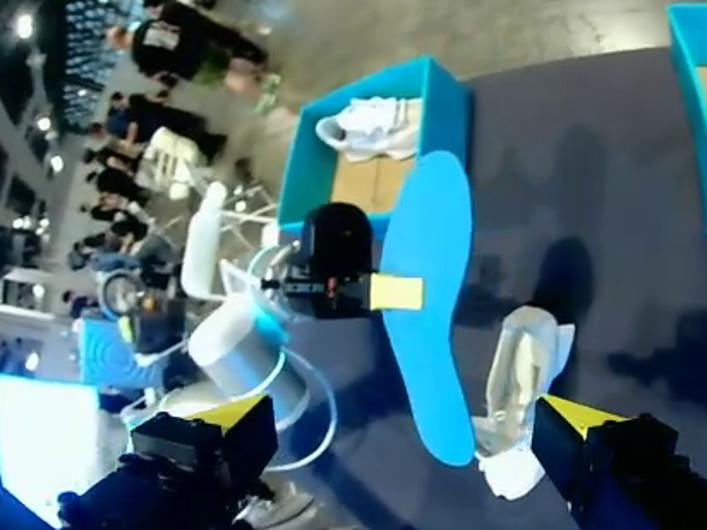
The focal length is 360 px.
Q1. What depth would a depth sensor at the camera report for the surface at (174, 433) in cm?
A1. 7.1 centimetres.

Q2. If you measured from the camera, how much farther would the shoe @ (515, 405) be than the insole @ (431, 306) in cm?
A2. 17.4 centimetres.

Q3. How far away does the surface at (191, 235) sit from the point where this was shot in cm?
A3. 164.2 centimetres.

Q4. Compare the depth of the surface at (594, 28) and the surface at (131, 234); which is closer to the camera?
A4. The surface at (594, 28).

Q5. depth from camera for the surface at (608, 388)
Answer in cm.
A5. 38.3 centimetres.

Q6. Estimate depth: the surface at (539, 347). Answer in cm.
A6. 39.5 centimetres.

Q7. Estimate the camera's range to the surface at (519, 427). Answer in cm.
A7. 38.0 centimetres.

